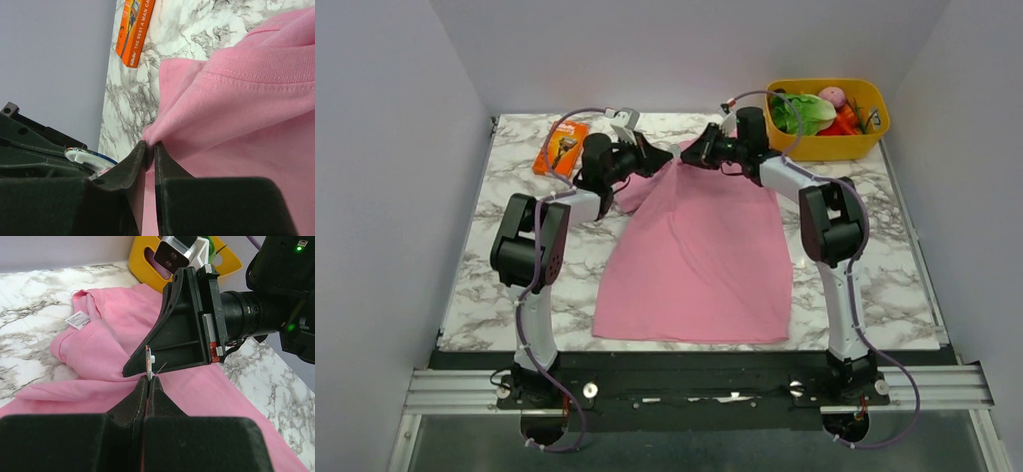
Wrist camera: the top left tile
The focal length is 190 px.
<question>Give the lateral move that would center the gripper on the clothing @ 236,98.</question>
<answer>The left-right offset of the clothing @ 236,98 with respect to the end effector is 2.2 inches right.</answer>
